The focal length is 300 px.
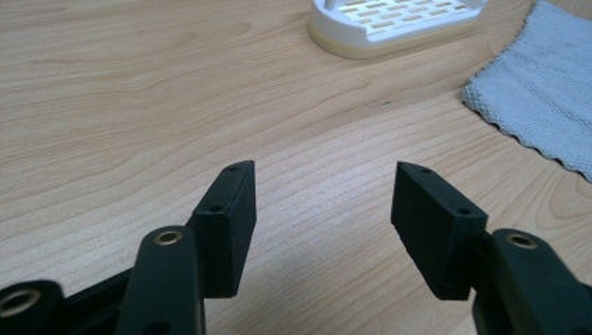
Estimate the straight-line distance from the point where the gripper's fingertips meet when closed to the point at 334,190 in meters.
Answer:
0.046

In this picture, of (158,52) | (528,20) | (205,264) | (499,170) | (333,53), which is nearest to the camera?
(205,264)

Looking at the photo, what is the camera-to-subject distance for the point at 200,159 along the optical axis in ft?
0.521

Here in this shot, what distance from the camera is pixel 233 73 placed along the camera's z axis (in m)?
0.201

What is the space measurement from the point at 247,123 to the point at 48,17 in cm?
17.0

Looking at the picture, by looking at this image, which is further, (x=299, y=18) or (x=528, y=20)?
(x=528, y=20)

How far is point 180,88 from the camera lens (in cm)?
18.7

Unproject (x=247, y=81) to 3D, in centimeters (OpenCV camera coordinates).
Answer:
(-3.2, -5.6, 19.8)

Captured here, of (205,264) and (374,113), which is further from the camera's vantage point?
(374,113)

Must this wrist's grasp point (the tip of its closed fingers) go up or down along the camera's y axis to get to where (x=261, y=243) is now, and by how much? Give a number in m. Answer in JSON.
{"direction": "down", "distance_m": 0.027}

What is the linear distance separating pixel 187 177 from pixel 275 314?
0.077 metres

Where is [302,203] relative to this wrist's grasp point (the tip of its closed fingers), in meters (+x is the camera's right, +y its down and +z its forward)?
(-0.007, 0.010, 0.038)

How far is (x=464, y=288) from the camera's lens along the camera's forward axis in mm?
74

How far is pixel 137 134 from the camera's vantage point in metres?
0.163

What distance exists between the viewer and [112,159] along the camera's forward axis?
152 millimetres

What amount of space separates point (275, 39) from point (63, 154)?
0.156 m

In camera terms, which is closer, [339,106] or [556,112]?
[339,106]

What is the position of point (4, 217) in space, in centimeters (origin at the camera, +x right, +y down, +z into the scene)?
(-12.5, 2.1, 13.0)

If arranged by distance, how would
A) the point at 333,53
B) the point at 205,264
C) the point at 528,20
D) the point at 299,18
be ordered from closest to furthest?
the point at 205,264 < the point at 333,53 < the point at 299,18 < the point at 528,20

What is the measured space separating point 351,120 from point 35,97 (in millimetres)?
182

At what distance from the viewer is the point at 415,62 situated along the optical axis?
0.770ft

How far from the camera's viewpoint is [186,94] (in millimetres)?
185

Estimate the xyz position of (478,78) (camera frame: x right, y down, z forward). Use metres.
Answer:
(0.140, -0.068, 0.231)

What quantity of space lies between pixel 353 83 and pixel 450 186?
14.2cm

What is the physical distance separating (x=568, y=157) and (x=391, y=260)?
0.487 ft

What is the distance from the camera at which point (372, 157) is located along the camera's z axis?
0.572 feet

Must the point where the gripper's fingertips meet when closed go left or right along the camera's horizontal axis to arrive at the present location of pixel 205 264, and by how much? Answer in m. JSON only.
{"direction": "left", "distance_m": 0.032}
